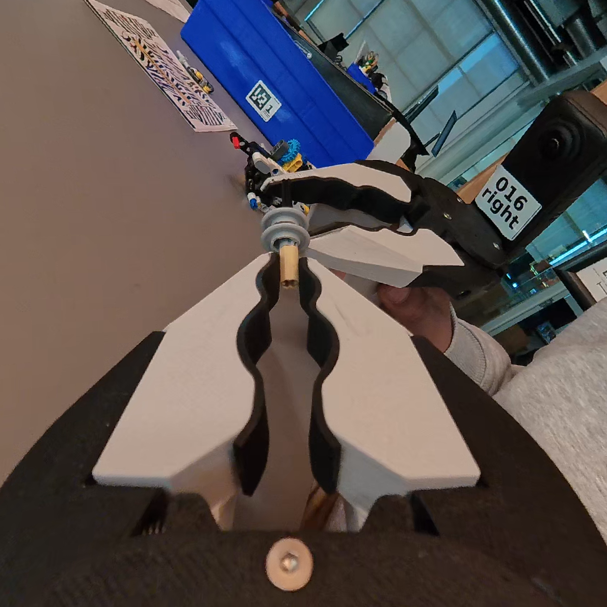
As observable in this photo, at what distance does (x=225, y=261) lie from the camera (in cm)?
26.5

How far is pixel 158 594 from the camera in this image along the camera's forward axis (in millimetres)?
48

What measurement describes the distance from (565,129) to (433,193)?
0.233 feet

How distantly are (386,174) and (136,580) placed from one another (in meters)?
0.223

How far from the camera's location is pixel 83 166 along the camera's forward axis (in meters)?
0.208

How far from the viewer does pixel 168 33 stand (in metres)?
0.464

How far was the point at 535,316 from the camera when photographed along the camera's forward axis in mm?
4019

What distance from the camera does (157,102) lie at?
0.326 m

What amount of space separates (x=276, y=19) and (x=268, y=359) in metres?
0.427

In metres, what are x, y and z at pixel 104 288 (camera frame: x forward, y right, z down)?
(0.173, -0.088, -0.007)

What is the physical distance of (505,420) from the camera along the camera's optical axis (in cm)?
7.5

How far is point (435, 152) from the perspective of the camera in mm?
2936

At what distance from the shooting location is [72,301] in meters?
0.157

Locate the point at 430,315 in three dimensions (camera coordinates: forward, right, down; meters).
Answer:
(0.267, 0.085, 0.007)

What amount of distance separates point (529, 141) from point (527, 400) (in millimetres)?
150

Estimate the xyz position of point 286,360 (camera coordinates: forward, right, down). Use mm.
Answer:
(253, -11, 36)
